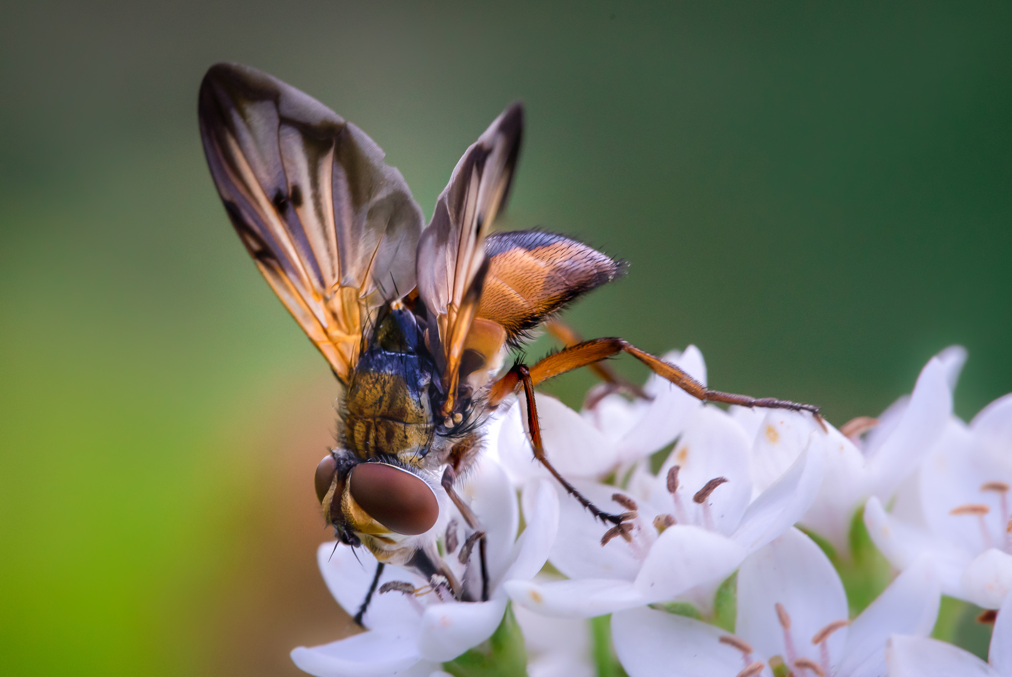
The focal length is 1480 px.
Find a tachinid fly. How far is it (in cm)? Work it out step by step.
Position in the image: (406, 301)
Opposite edges: (254, 69), (618, 524)
Size in pixels = √((618 − 254)² + (524 − 69)²) = 583 px
Physical size ≈ 1.0 cm
Distance = focal length × physical size ÷ size in pixels = 1480 × 1.0 ÷ 583 = 2.5 cm
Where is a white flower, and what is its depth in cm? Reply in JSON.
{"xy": [672, 524], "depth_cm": 2.4}
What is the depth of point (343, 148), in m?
0.026
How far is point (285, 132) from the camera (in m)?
0.026
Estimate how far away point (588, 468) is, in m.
0.026
